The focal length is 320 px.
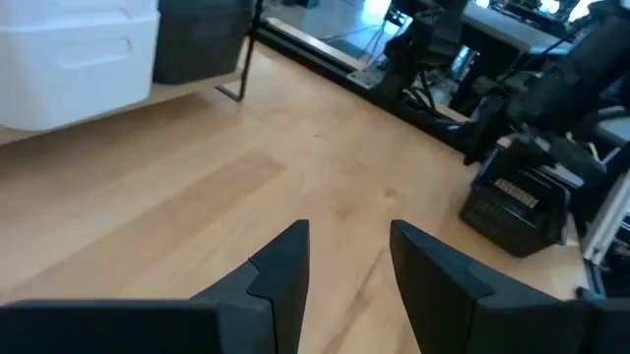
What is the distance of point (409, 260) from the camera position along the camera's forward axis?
83mm

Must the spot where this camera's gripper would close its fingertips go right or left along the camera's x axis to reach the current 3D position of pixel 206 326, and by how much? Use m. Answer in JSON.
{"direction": "left", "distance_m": 0.022}

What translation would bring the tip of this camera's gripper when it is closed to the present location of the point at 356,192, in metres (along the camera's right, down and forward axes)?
(0.039, -0.004, 0.290)

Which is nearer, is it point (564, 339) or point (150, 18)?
point (564, 339)

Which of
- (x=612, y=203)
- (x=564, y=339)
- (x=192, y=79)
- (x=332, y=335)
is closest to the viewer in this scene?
(x=564, y=339)

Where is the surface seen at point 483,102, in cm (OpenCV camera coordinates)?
(22.3, -10.4, 42.4)

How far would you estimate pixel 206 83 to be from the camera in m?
0.399

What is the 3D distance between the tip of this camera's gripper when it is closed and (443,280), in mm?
47

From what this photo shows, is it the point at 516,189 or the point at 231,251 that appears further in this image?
the point at 516,189

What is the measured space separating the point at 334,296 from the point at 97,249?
7.62 inches

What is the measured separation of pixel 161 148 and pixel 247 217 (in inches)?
5.11

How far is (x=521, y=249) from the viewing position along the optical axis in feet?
1.266

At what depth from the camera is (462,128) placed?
57.4cm

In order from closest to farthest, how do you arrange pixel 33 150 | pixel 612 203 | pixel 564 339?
pixel 564 339 < pixel 33 150 < pixel 612 203

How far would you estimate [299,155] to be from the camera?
0.420m

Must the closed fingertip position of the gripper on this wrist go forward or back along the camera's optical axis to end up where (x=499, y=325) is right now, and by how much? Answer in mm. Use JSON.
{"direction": "back", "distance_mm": 61}

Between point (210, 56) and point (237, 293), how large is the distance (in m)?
0.374

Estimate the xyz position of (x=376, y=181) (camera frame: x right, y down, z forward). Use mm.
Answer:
(80, 1, 431)

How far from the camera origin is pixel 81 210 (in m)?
0.264

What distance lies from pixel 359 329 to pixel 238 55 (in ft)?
1.159

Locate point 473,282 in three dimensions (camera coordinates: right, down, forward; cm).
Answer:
(3.1, 2.0, 6.2)

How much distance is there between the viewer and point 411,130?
59.3 cm

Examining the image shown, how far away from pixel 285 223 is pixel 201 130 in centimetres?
17.2

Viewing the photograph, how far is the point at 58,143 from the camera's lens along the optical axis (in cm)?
31.1

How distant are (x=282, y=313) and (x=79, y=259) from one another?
9.43 inches

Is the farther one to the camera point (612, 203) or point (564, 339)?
point (612, 203)

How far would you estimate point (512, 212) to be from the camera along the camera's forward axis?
1.218 feet
